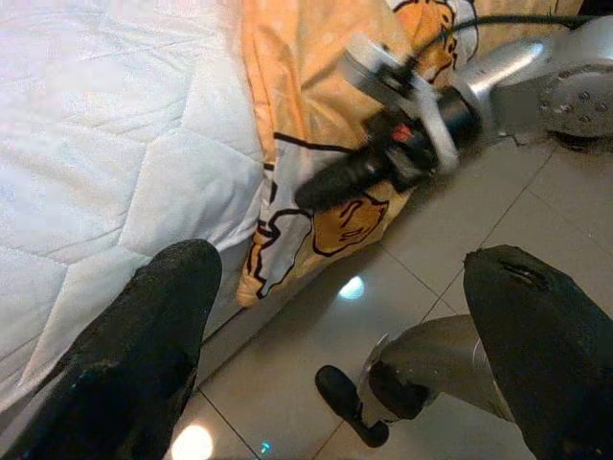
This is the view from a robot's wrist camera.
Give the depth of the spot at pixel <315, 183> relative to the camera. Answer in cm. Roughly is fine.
36cm
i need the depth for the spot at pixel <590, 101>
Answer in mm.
237mm
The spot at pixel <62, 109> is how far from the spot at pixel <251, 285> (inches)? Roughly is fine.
9in
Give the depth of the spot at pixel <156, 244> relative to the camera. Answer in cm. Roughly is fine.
31cm
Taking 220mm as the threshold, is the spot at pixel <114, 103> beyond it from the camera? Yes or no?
Yes
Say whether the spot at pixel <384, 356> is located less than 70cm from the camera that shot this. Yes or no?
Yes
